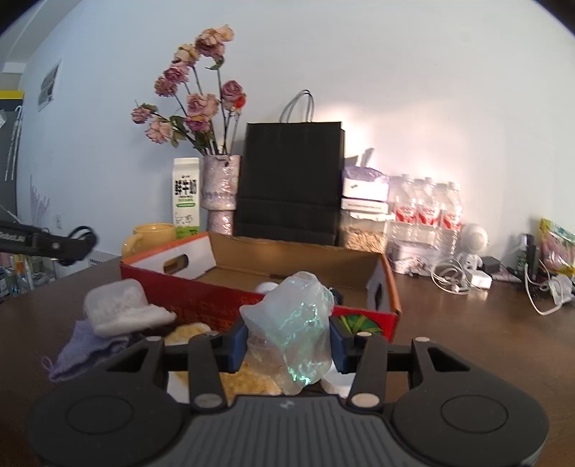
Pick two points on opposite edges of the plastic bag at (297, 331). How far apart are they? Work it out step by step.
Actual size ~ 4.9 cm
Edge pixels: (248, 362), (331, 311)
Size in pixels = sqrt((331 - 248)**2 + (362 - 311)**2) = 97 px
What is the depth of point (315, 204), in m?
0.605
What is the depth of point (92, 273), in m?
0.433
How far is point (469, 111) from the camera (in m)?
0.518
